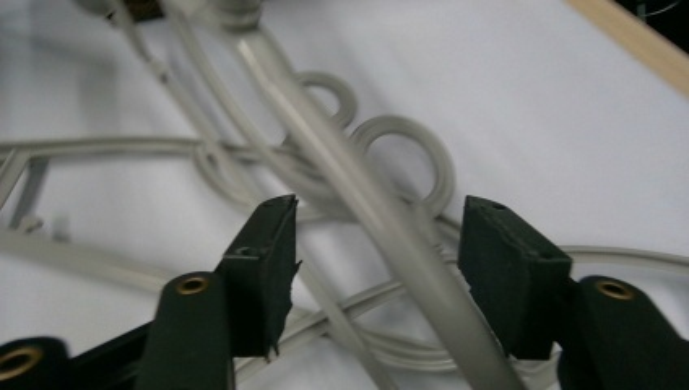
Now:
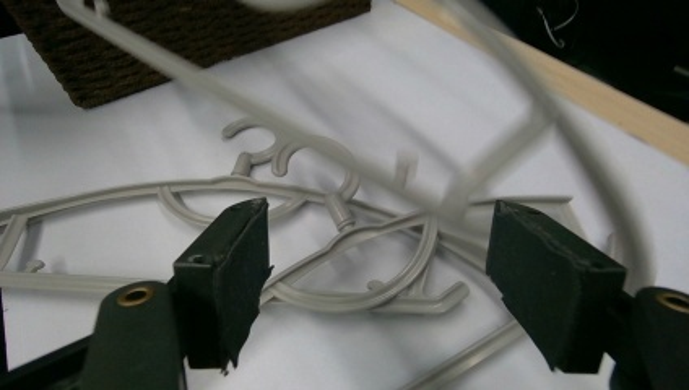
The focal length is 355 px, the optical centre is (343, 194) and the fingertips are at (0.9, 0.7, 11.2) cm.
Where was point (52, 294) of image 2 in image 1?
[50, 263]
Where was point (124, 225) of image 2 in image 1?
[140, 183]
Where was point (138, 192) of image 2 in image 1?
[158, 146]
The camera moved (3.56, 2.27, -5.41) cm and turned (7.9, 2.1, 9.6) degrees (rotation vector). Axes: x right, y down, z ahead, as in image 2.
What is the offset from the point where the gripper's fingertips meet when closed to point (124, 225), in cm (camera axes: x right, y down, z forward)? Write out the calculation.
In image 1: (140, 183)
Lens distortion: small
With the camera's turn undone = (140, 183) rotated by (-7.9, -2.1, -9.6) degrees = (125, 269)
Shift in y = 269 − 225 = 44 px
Pixels from centre = 269 − 194 = 75 px
Depth = (focal length × move down − pixels from centre × move ahead) ÷ shift = (355 × 2.27 − 75 × (-5.41)) ÷ 44 = (805.85 − (-405.75)) ÷ 44 = 1211.6 ÷ 44 = 27.5 cm
Right of the camera ≈ -17.2 cm
Down from the camera ≈ 2.4 cm
From the fingertips = (right, down, depth) − fingertips = (-17.2, 2.4, 27.5) − (0.9, 0.7, 11.2) = (-18.1, 1.7, 16.3) cm
Would closing now pinch that exact spot? no
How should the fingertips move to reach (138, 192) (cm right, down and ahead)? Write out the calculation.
In image 1: (158, 146)
Lens distortion: small
With the camera's turn undone = (158, 146) rotated by (-7.9, -2.1, -9.6) degrees = (140, 228)
Shift in y = 228 − 192 = 36 px
Pixels from centre = 228 − 194 = 34 px
Depth = (focal length × move down − pixels from centre × move ahead) ÷ shift = (355 × 2.27 − 34 × (-5.41)) ÷ 36 = (805.85 − (-183.94)) ÷ 36 = 989.79 ÷ 36 = 27.5 cm
Right of the camera = (x − centre x) × depth ÷ focal length = (138 − 343) × 27.5 ÷ 355 = -15.9 cm
Down from the camera = (y − centre y) × depth ÷ focal length = (192 − 194) × 27.5 ÷ 355 = -0.2 cm
From the fingertips = (right, down, depth) − fingertips = (-15.9, -0.2, 27.5) − (0.9, 0.7, 11.2) = (-16.8, -0.9, 16.3) cm
Would closing now pinch that exact spot? no
